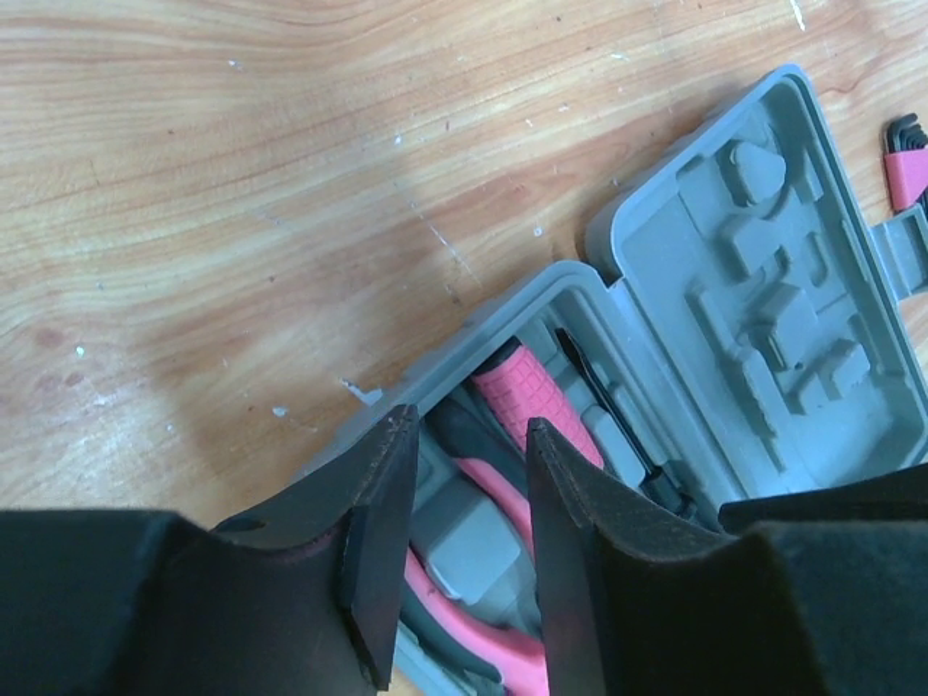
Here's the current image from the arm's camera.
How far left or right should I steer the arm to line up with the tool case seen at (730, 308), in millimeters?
Right 104 mm.

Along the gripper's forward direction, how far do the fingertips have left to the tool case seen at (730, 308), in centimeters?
About 8.3 cm.

